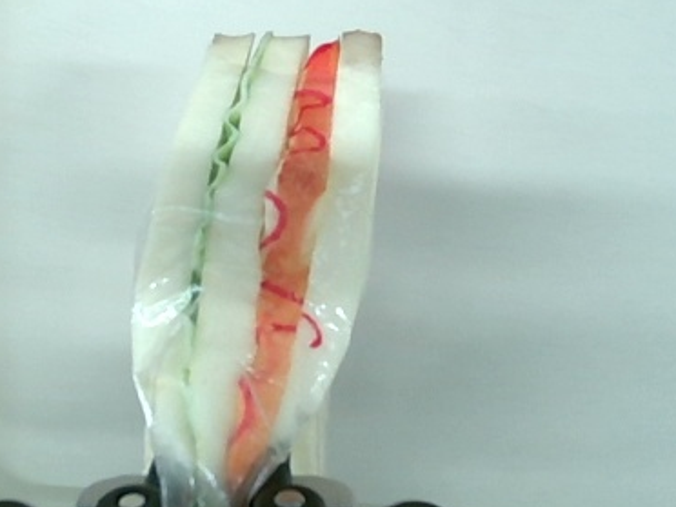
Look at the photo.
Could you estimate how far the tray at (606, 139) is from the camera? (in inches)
11.1 in
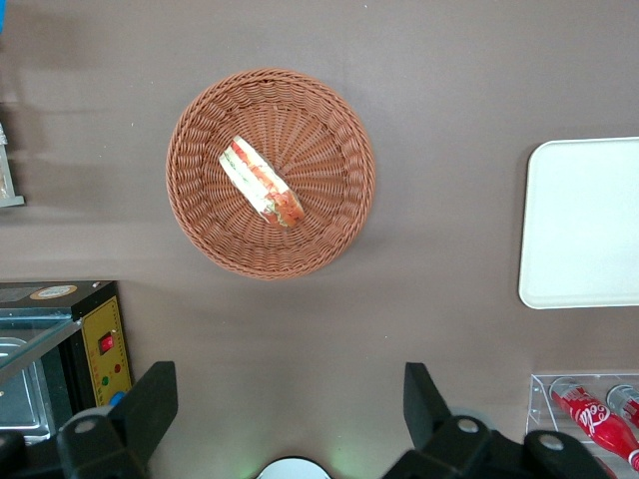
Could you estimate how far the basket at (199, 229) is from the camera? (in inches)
22.5 in
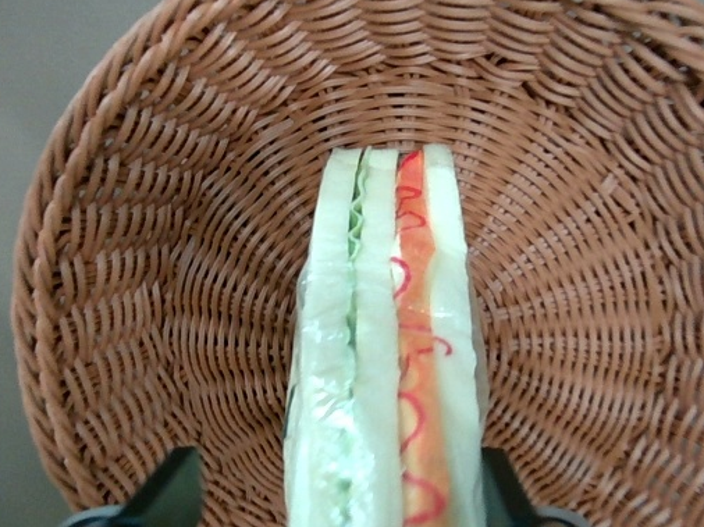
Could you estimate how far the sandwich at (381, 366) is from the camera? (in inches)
5.8 in
